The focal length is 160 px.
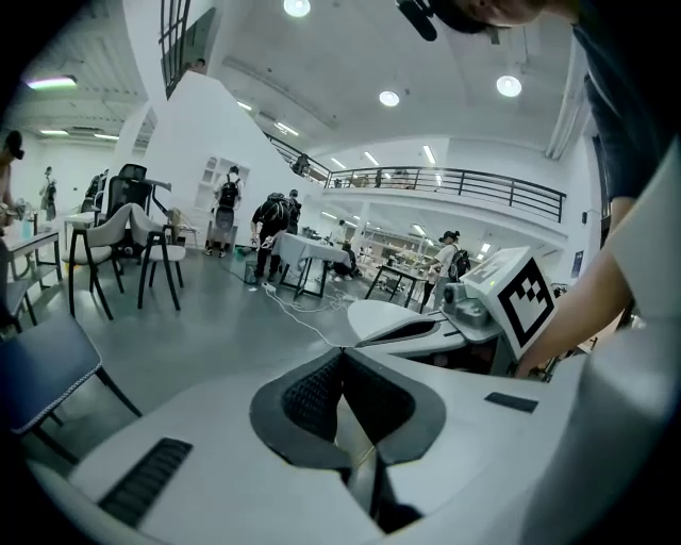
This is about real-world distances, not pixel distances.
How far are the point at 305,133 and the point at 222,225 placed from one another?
7.674m

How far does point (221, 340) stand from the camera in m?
1.001

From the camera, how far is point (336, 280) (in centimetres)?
383.7

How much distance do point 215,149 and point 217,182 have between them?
107.4cm

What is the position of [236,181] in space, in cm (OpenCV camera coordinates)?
(-187.4, -158.0, 239.9)

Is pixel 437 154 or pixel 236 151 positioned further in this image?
pixel 437 154

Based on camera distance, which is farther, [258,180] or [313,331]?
[258,180]

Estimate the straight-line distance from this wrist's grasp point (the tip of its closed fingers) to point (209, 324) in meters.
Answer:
1.532

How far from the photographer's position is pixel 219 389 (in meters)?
0.651

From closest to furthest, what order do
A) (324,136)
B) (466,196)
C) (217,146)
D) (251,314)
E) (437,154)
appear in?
(251,314)
(217,146)
(466,196)
(437,154)
(324,136)

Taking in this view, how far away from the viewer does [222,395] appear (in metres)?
0.626

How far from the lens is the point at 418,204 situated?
4178 millimetres

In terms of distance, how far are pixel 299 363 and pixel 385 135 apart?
7460mm

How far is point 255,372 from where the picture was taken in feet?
2.869

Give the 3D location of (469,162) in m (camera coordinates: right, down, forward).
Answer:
(3.737, -3.107, 3.422)

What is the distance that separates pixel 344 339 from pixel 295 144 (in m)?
10.109

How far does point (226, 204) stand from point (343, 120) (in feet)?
20.943

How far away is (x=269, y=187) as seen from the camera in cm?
376.3

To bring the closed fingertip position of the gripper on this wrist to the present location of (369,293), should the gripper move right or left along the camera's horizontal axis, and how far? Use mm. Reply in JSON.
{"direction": "right", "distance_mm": 450}

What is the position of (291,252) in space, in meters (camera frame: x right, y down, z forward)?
(-0.621, -0.203, 1.949)

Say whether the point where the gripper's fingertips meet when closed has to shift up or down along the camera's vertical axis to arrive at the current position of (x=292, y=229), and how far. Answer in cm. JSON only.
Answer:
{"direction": "up", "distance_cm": 101.5}

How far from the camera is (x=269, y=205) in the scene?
204.3 cm

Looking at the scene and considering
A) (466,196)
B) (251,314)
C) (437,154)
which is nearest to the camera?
(251,314)

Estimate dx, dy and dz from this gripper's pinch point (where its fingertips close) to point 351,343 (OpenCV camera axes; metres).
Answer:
(0.100, 0.695, 1.427)

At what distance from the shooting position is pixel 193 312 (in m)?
1.115

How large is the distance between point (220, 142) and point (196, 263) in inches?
107.44

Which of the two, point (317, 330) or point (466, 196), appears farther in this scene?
point (466, 196)
